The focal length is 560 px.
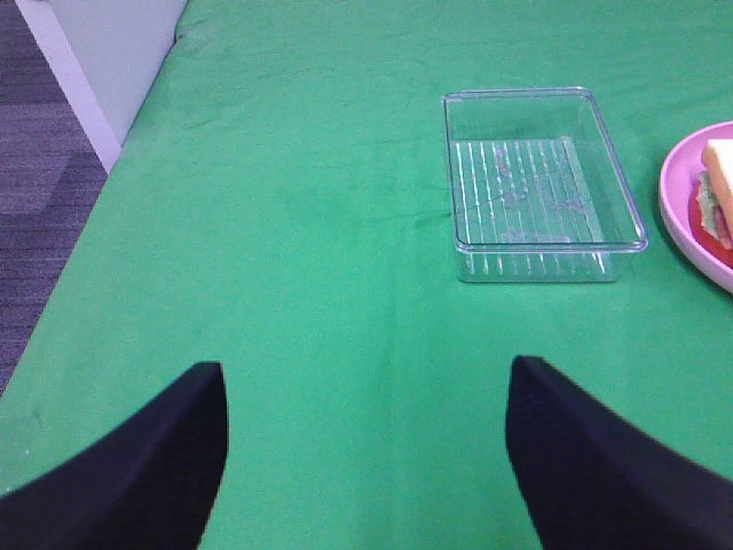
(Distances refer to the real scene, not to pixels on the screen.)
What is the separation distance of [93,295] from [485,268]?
0.308 m

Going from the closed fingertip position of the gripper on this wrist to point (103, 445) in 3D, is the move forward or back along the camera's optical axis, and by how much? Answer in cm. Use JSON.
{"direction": "back", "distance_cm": 3.6}

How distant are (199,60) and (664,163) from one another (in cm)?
50.9

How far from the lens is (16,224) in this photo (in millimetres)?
1480

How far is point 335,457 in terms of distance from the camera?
1.172 feet

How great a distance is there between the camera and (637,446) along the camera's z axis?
0.083 meters

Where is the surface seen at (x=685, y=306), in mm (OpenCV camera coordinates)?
(234, 41, 417)

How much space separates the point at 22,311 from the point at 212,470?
1.412 meters

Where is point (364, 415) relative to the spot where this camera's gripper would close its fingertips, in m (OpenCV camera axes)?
(0.000, 0.078, 0.253)

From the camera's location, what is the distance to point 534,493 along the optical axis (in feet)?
0.349

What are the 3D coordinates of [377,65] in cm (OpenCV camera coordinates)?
(1.5, -21.0, 64.7)

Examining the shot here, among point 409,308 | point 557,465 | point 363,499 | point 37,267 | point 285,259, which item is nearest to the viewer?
point 557,465

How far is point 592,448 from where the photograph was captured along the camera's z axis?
0.083 m

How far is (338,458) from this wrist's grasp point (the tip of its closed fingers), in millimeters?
256

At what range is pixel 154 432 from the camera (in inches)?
3.43

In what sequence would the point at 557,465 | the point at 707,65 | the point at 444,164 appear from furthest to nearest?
the point at 707,65 > the point at 444,164 > the point at 557,465

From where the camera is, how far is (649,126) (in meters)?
0.550

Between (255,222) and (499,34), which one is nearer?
(255,222)

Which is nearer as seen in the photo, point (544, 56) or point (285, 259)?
point (285, 259)

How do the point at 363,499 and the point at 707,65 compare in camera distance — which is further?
the point at 707,65

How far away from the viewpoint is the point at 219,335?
16.56 inches

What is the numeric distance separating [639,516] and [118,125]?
1.968 ft

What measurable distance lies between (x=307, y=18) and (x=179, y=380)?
2.284 feet

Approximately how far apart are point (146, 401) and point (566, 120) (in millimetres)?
431

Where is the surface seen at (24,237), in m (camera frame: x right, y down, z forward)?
(-0.862, -0.031, 1.448)

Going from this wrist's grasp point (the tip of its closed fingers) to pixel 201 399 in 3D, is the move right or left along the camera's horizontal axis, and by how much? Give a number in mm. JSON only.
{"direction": "left", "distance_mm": 29}

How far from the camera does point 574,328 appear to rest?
409 mm
